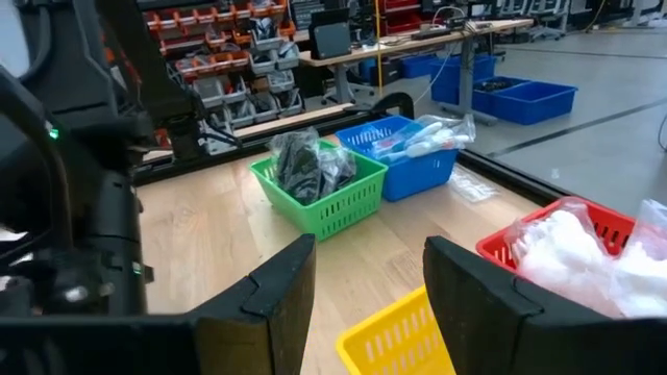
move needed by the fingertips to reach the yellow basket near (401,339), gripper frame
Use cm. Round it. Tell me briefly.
It needs 3 cm to the right, 11 cm down and 7 cm forward.
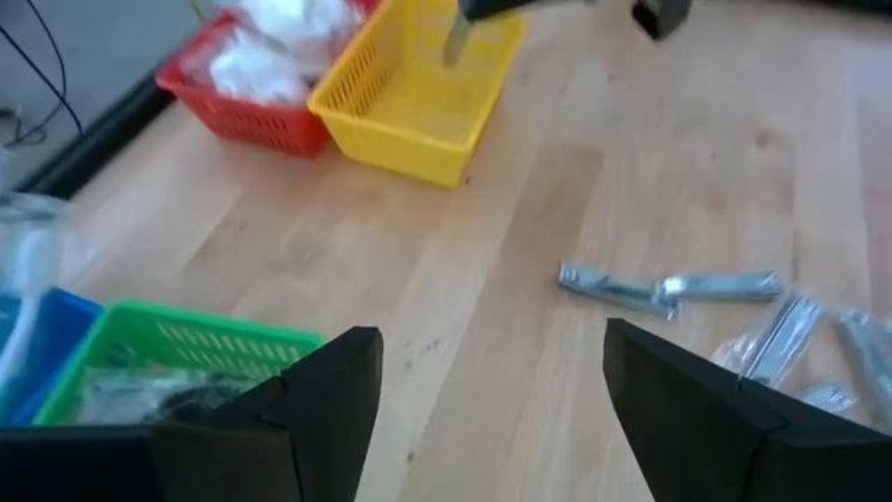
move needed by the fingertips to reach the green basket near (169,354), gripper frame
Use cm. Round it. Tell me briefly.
It needs 16 cm to the left, 8 cm down and 11 cm forward.
